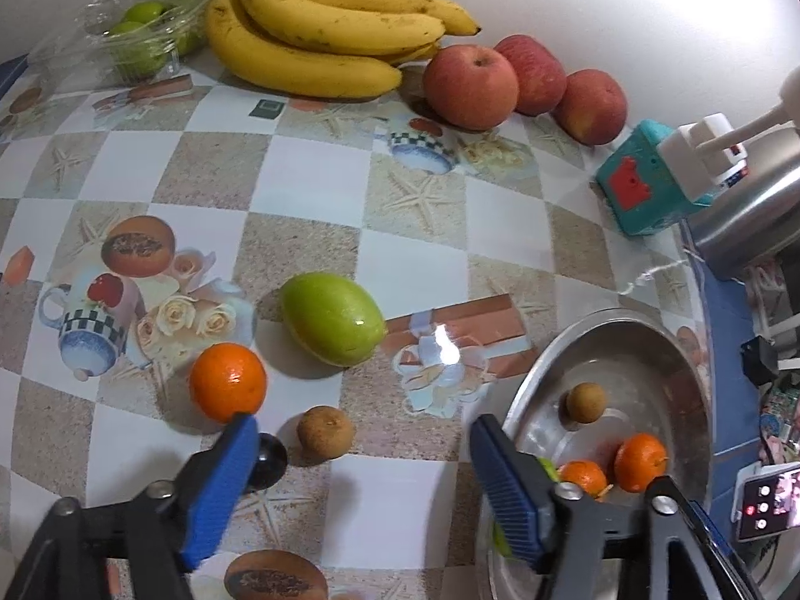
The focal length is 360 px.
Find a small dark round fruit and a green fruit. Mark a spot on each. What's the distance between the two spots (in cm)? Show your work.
Small dark round fruit: pixel (267, 472), depth ≈ 14.4 cm
Green fruit: pixel (329, 313), depth ≈ 15.4 cm
Offset in the image plane ≈ 7.4 cm
Depth offset = 15.4 − 14.4 = 1.0 cm
Total distance = √(offset in the image plane² + depth offset²) = √(7.4² + 1.0²) = 7.5 cm
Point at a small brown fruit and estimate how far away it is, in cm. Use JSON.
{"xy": [588, 398], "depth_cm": 17.9}
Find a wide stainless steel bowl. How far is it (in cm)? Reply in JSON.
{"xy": [620, 350], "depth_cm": 20.1}
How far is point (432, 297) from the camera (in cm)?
20.1
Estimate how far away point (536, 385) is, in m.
0.163
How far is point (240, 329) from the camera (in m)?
0.181
